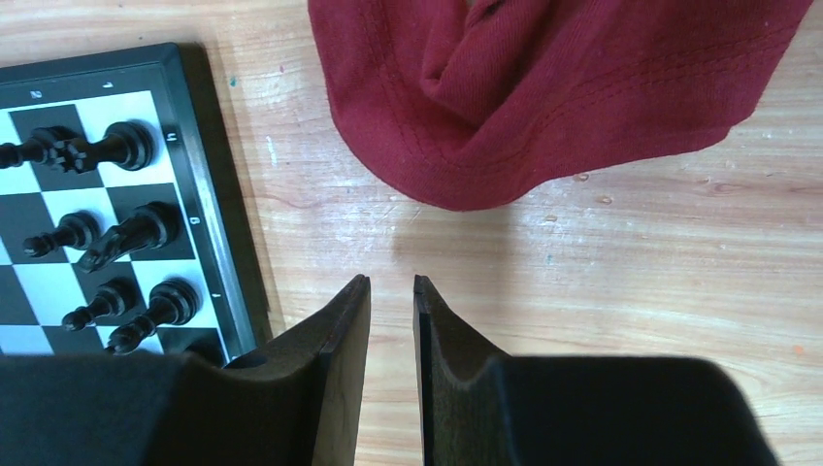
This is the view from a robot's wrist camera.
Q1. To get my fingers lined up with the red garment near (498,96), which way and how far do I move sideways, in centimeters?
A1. Measured left/right from the fingertips, the red garment near (498,96) sits 2.8 cm to the right.

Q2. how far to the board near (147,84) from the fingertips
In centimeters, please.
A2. Distance from the claw tips to the board near (147,84) is estimated at 11.0 cm.

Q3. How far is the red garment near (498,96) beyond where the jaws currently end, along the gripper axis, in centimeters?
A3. Looking down the gripper's axis, the fingertips are behind the red garment near (498,96) by 0.8 cm.

